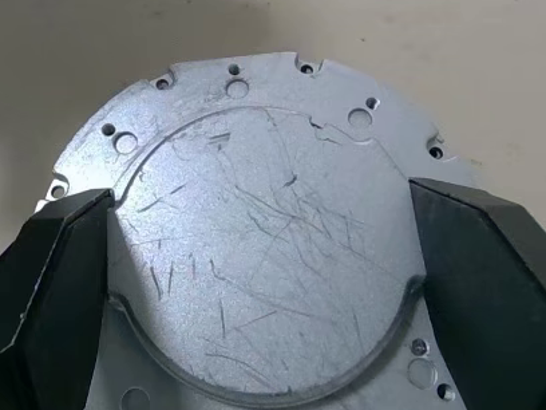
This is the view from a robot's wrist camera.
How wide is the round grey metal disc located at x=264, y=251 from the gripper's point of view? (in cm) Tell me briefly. Roughly 6.7 cm.
